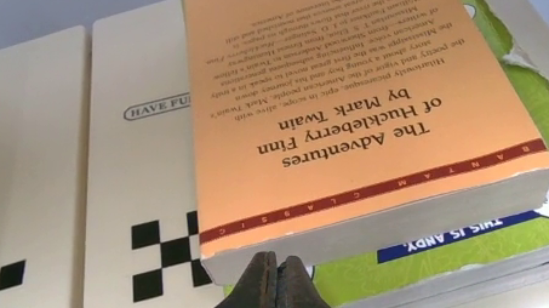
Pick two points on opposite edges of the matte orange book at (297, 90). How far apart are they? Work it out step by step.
Physical size ≈ 10.3 cm
Edges: (193, 117), (484, 42)
Apparent size = √((484 − 193)² + (117 − 42)²) = 301 px
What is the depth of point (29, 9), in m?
0.424
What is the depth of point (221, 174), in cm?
17.0
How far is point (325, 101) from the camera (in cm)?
17.7
